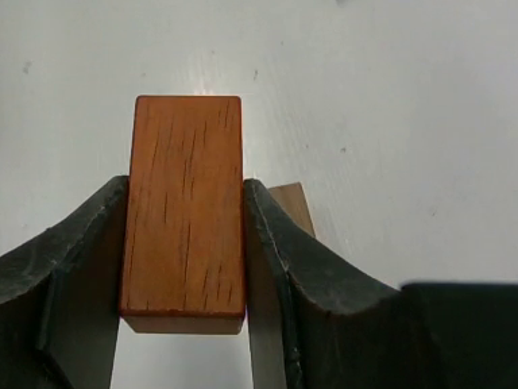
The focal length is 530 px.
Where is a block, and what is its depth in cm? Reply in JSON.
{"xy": [184, 265], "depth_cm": 12.5}
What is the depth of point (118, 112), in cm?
35.3
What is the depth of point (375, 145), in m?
0.34
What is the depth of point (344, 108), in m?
0.35
